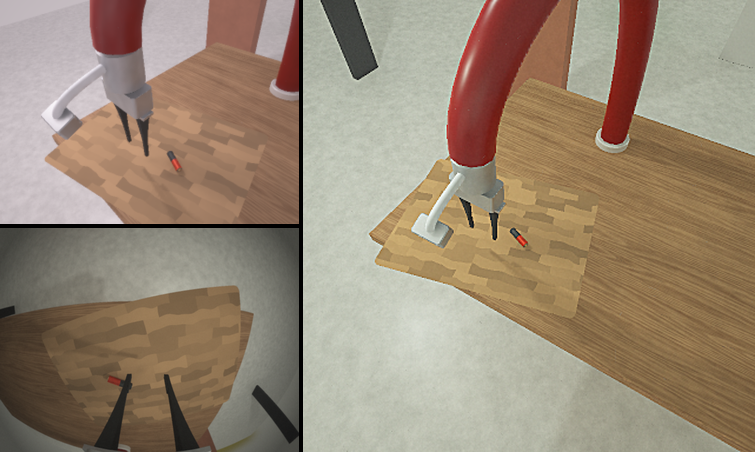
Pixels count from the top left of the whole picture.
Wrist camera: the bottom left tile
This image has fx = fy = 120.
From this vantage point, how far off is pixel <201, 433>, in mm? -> Depth: 364 mm.
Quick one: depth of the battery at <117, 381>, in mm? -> 228 mm.
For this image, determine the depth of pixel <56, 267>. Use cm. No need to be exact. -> Around 79 cm.
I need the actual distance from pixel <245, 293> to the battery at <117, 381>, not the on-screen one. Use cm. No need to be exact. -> It's about 141 cm.
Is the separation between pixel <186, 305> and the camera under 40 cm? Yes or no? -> Yes
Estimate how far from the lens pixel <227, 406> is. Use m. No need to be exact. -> The depth is 1.57 m.
